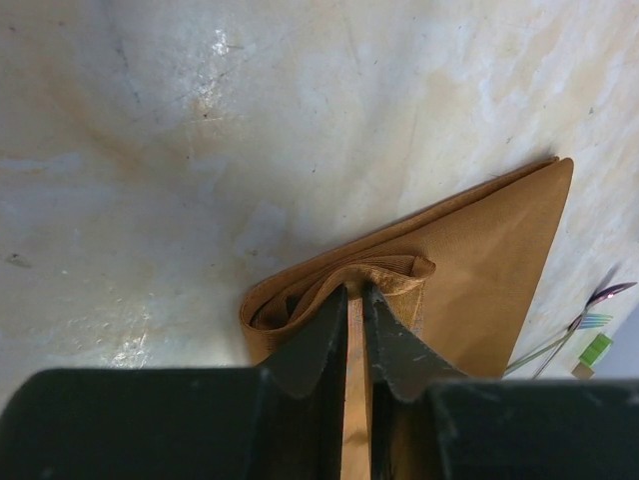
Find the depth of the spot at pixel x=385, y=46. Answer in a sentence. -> From the lens, the spot at pixel x=385, y=46 is about 10.8 centimetres away.
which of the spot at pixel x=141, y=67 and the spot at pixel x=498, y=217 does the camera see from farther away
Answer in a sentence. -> As for the spot at pixel x=141, y=67 and the spot at pixel x=498, y=217, the farther away is the spot at pixel x=498, y=217.
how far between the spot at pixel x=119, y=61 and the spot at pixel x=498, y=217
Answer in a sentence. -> The real-world distance between the spot at pixel x=119, y=61 and the spot at pixel x=498, y=217 is approximately 15.6 centimetres.
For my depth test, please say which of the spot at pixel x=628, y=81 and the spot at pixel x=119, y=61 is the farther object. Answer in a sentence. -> Of the spot at pixel x=628, y=81 and the spot at pixel x=119, y=61, the camera is farther from the spot at pixel x=628, y=81.
